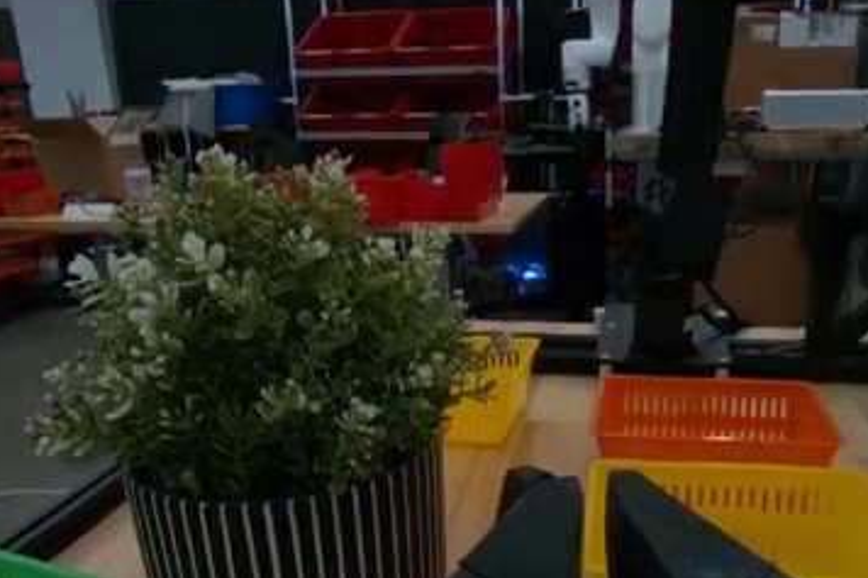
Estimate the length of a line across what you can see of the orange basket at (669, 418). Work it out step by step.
Actual span ~ 16.5 cm
Opposite edges: (595, 416), (832, 424)
Apparent span = sqrt((832 - 595)**2 + (424 - 416)**2) = 237 px
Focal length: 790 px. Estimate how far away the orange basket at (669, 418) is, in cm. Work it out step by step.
Distance = focal length * actual span / apparent span = 790 * 16.5 / 237 = 55.0 cm
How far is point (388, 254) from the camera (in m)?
0.293
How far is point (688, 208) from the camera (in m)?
0.681
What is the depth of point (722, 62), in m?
0.631
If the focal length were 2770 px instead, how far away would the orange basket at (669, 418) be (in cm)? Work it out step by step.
Distance = focal length * actual span / apparent span = 2770 * 16.5 / 237 = 192.8 cm
